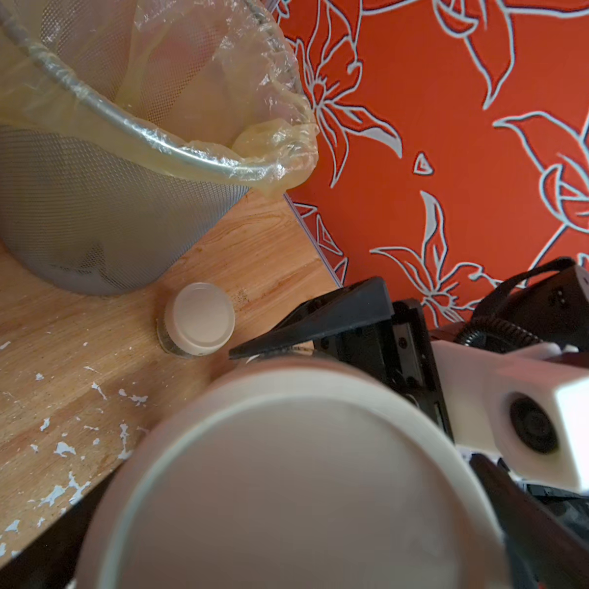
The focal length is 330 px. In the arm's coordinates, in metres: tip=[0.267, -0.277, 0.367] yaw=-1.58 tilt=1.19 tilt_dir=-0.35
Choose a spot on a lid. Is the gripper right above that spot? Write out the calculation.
Lid: pixel (199, 311)
Where the gripper would land: (301, 471)
Gap right in the image ~ 0.059 m, after correcting for the viewing angle (in raw pixels, the point is left of the landing spot)
Gap up in the image ~ 0.188 m
Image right, in the arm's axes = (cos(yaw), sin(yaw)) = (cos(-1.58), sin(-1.58)) = (-0.009, -1.000)
Image up, in the arm's axes = (-sin(yaw), cos(yaw)) = (1.000, -0.009)
Move = gap right * image right + gap up * image up = 0.059 * (-0.009, -1.000) + 0.188 * (1.000, -0.009) = (0.187, -0.061) m
Target = tip + move = (0.267, -0.277) + (0.187, -0.061) = (0.454, -0.338) m
Length of the move = sqrt(0.187**2 + (-0.061)**2) = 0.197 m
Lined up (within 0.02 m)? 0.197 >= 0.02, so no
